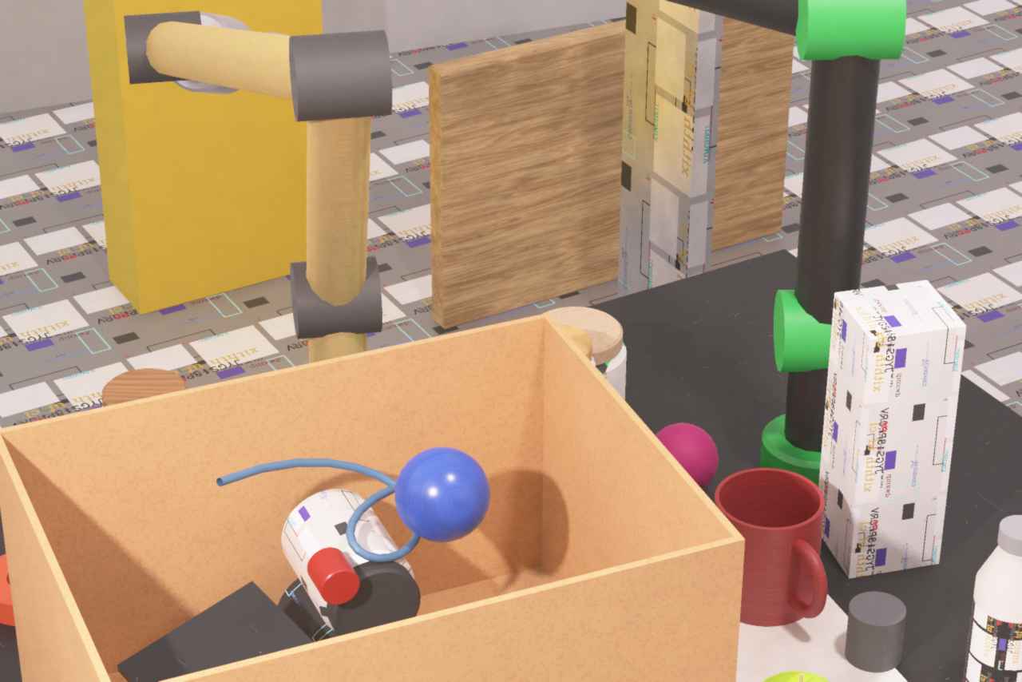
the cylinder seen at 333,576 camera depth:
157 centimeters
the ball seen at 442,494 camera range:
160 centimeters
lens-to-point at 781,279 distance:
222 centimeters
